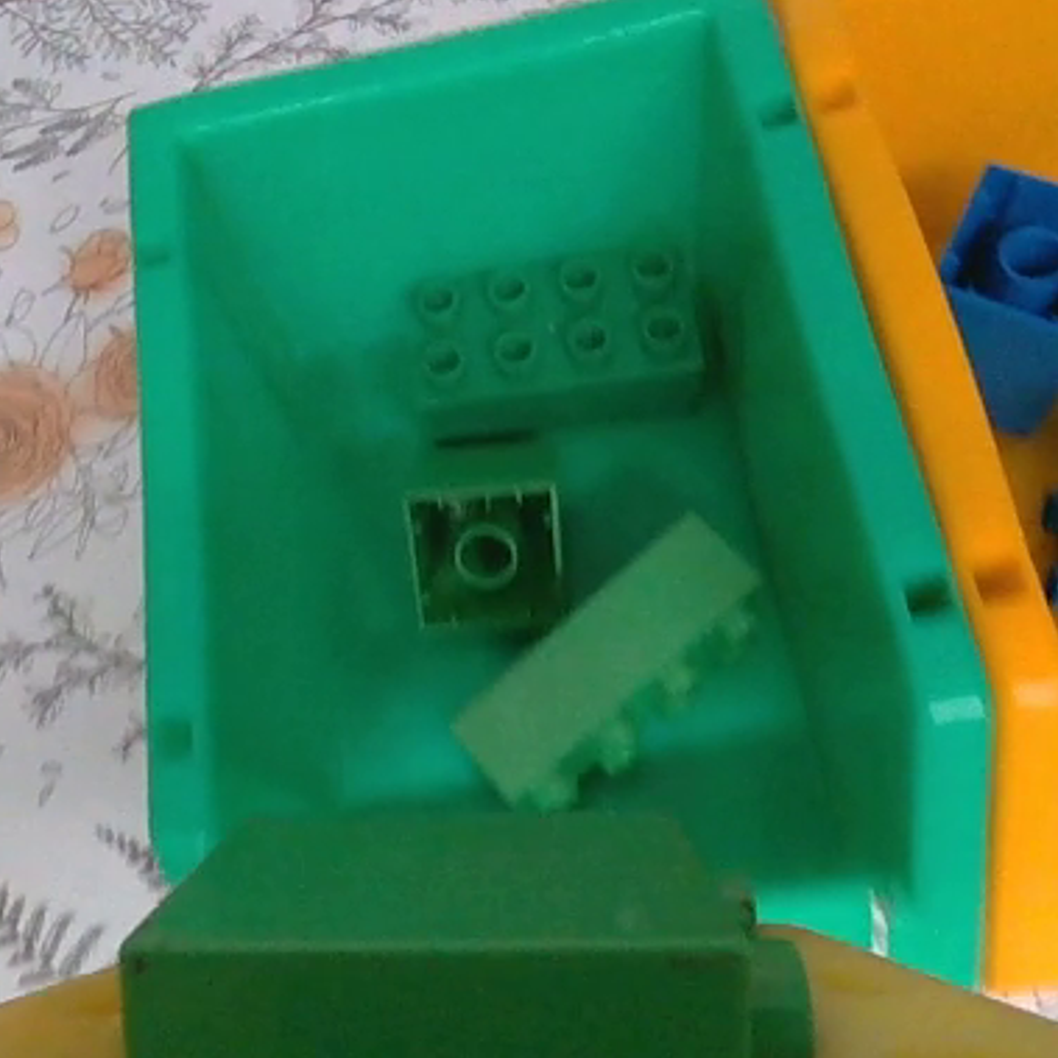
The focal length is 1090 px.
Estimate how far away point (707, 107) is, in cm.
20.8
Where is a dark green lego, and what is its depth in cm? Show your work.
Position in the image: (436, 1028)
Opposite edges: (124, 1037), (810, 1037)
Size in the image = 810 − 124 = 686 px
Physical size ≈ 4.5 cm
Depth = focal length × physical size / size in the image = 1090 × 4.5 / 686 = 7.2 cm
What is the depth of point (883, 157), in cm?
17.7
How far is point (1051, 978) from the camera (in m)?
0.176
